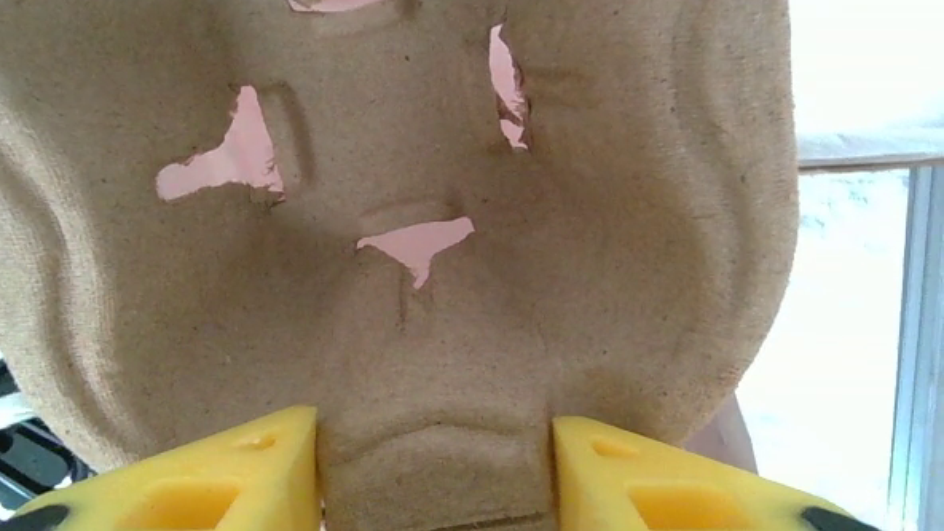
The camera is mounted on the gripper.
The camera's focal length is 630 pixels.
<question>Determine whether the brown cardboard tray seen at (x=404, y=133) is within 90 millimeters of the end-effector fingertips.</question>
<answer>Yep</answer>
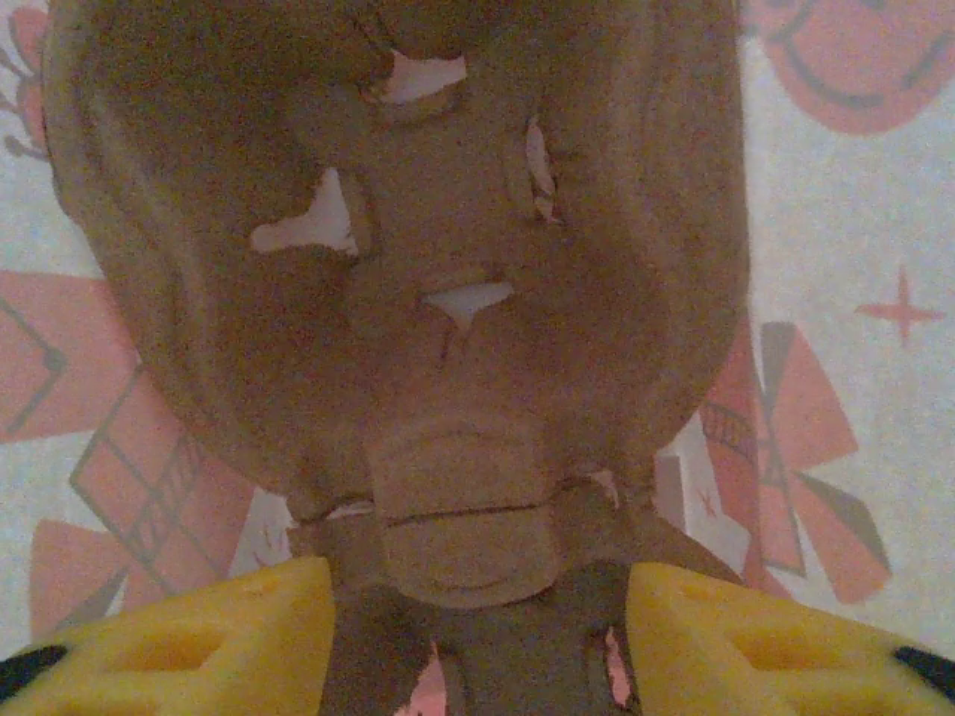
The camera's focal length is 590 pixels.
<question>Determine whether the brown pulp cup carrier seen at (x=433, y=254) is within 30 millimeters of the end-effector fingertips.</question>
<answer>Nope</answer>
